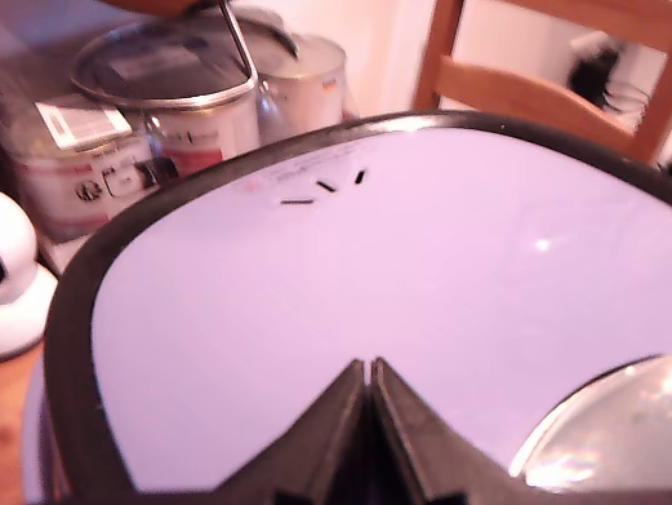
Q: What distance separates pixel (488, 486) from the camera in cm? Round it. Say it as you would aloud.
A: Eight centimetres.
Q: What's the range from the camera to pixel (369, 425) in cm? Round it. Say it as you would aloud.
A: Twelve centimetres.
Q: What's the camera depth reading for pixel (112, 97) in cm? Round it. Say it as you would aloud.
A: Forty-nine centimetres.
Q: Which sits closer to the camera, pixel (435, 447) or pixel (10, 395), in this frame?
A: Pixel (435, 447).
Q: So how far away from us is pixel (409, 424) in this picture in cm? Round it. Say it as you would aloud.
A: Ten centimetres.
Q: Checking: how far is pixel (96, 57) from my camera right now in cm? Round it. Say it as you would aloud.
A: Fifty-six centimetres.
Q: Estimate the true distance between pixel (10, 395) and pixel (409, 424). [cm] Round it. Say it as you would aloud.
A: Forty centimetres.
